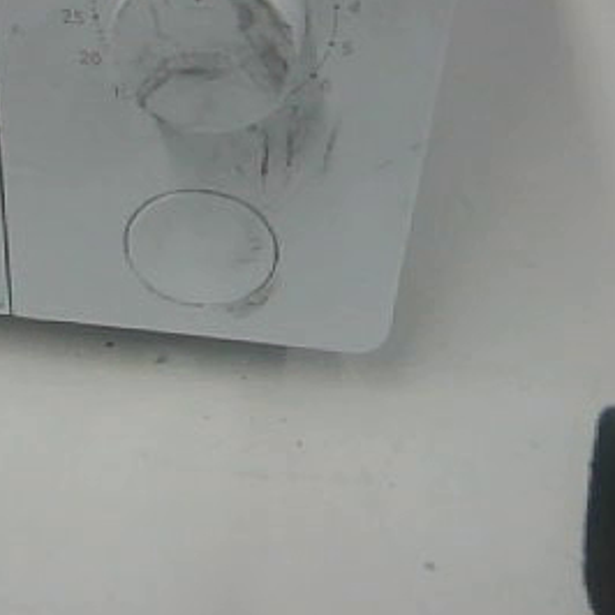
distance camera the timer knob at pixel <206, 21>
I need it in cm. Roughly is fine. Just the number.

21

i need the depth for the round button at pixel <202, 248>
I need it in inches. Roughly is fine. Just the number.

11

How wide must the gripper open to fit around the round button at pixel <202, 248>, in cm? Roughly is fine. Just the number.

4

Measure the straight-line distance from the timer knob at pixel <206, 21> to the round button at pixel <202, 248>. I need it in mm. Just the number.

72

